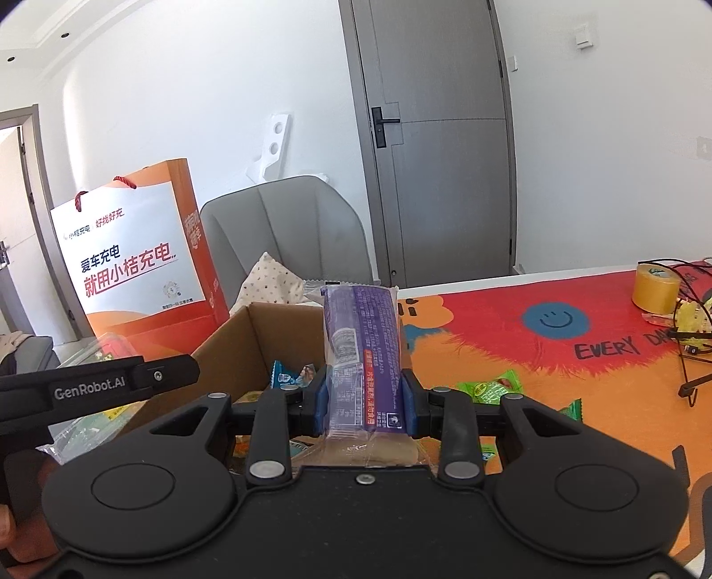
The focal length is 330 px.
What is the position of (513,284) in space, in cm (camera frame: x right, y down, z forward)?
(23.3, -1.4, 48.8)

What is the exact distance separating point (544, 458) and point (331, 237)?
90.4 cm

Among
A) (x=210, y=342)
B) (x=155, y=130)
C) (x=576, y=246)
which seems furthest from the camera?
(x=155, y=130)

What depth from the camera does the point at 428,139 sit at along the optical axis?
5.517ft

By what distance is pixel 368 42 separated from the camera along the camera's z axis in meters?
1.430

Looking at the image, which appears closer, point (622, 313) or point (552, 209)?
point (622, 313)

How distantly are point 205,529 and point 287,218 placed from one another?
92.9cm

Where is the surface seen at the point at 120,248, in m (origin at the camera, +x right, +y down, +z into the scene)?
(-0.314, -0.058, 0.337)

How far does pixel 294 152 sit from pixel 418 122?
71.0cm

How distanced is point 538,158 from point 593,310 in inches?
52.77

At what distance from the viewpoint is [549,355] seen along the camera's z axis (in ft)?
1.088

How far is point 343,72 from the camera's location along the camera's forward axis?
1516 millimetres

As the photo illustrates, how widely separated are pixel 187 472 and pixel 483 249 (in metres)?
2.089

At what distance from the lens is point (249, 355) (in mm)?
312

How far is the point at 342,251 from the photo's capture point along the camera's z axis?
0.931 metres

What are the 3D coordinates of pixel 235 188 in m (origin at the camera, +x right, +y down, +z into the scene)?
(-0.774, -0.627, 1.801)

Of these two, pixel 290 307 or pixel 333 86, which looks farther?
pixel 333 86

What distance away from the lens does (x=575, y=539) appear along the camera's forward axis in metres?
0.033

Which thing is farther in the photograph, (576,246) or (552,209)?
(552,209)

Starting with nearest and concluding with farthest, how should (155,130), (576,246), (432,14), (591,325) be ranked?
1. (591,325)
2. (576,246)
3. (432,14)
4. (155,130)

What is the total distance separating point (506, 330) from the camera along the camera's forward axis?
38.9 cm

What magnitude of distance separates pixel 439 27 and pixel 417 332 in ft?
6.001

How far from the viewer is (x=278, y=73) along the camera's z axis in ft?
4.947
